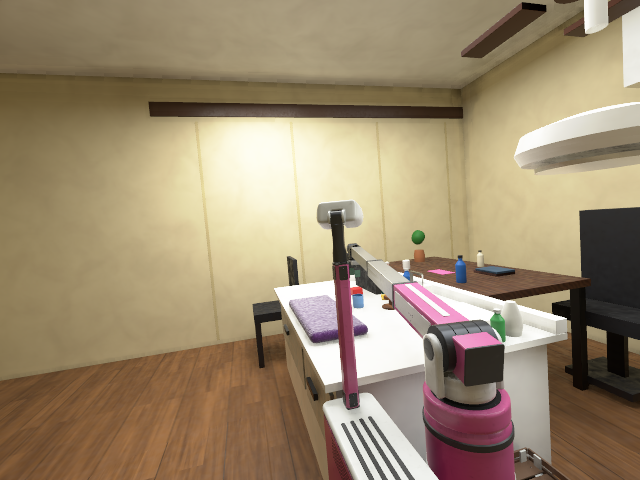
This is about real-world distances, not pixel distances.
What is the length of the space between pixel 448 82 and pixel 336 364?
4040 mm

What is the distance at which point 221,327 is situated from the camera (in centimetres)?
345.6

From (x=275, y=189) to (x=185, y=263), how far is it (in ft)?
4.28

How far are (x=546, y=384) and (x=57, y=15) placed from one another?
378.7 cm

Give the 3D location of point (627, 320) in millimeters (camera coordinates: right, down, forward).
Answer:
(1857, 486, 1827)

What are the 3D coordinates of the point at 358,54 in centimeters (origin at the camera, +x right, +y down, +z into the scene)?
(38.9, -187.6, 306.0)

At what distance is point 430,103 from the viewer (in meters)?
4.02

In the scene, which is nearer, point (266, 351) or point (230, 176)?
point (266, 351)

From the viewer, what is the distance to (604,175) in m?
2.60

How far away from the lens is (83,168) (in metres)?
3.07

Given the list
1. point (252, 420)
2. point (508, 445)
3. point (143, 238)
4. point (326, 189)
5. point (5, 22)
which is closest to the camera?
point (508, 445)

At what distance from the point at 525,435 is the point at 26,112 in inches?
179.82

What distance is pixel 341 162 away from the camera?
12.274 ft

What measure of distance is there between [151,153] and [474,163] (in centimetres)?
392.1

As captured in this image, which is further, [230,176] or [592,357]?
[230,176]

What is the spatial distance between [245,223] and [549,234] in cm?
324.4

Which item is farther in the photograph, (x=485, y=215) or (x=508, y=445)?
(x=485, y=215)

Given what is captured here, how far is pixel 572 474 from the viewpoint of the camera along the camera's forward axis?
1437mm

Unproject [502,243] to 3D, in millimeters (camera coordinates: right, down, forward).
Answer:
(2227, 43, 3692)

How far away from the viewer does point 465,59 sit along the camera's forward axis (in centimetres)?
333.6

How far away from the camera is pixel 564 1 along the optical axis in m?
1.71

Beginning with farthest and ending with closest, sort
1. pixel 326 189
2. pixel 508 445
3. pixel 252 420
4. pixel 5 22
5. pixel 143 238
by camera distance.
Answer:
pixel 326 189, pixel 143 238, pixel 5 22, pixel 252 420, pixel 508 445

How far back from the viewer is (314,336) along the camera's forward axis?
1337 mm
